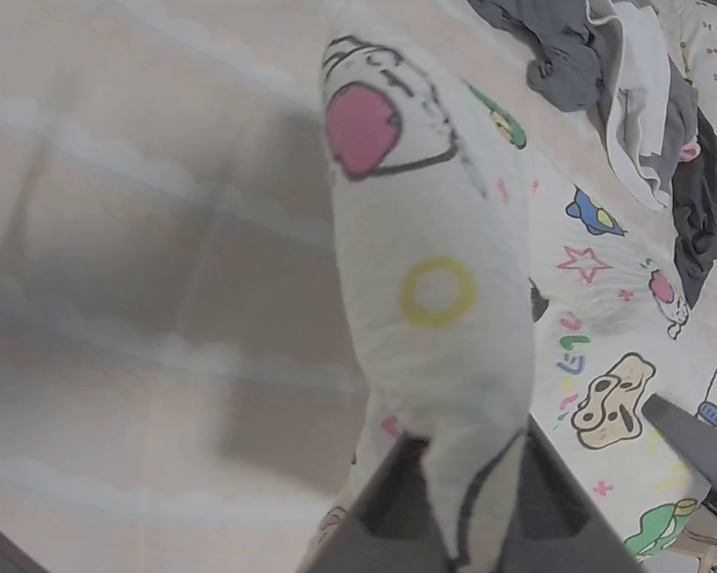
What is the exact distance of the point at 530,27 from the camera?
282mm

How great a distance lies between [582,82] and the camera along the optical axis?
31.2 cm

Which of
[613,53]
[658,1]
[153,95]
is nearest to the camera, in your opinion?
[153,95]

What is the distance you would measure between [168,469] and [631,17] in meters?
0.603

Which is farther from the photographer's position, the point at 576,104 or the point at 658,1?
the point at 658,1

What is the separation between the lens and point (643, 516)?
13.6 cm

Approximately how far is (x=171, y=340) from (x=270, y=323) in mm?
49

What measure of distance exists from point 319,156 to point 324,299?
0.276 ft

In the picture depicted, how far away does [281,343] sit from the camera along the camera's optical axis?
0.208 metres

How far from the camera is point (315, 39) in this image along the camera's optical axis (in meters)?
0.215

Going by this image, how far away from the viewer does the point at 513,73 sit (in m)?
0.305

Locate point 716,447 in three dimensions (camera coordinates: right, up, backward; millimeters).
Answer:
(150, -85, -119)

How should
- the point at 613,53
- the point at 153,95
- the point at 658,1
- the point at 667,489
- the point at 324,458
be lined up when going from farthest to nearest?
the point at 658,1, the point at 613,53, the point at 324,458, the point at 153,95, the point at 667,489

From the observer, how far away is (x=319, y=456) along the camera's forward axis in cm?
21.2

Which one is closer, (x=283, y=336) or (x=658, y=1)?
(x=283, y=336)

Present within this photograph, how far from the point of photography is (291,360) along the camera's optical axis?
0.687 feet

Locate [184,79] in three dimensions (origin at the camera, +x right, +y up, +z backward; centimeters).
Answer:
(-9.9, 10.2, -18.2)

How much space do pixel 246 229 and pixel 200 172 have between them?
0.121 ft

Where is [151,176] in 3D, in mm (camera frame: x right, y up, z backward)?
(-102, 47, -175)

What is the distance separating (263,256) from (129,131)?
9.2 cm

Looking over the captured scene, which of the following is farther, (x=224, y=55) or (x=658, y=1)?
(x=658, y=1)

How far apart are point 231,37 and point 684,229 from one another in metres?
0.718

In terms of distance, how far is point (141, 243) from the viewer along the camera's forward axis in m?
0.173
